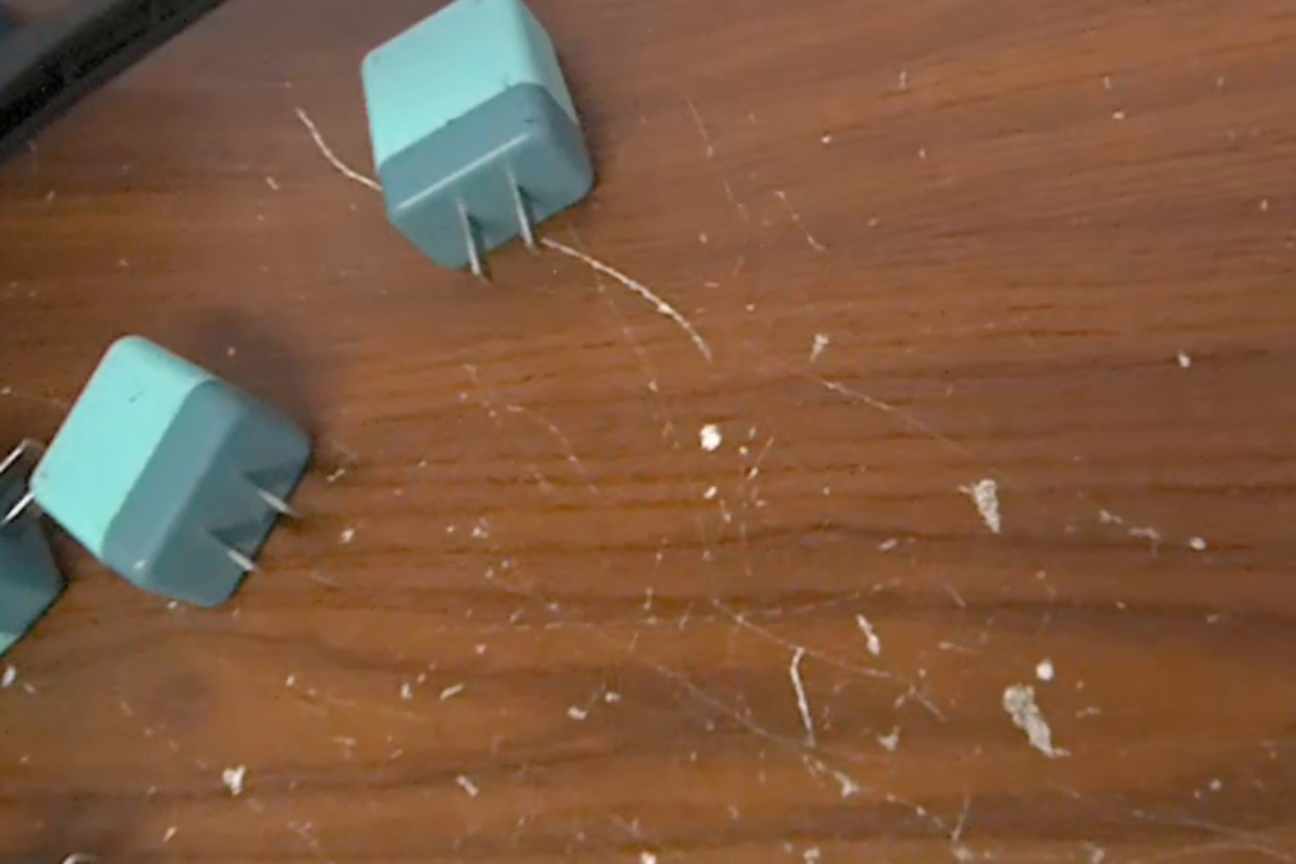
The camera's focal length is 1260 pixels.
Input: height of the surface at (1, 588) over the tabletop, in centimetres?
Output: 1.8
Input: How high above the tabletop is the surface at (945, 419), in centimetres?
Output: 0.0
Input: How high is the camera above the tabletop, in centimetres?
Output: 23.2
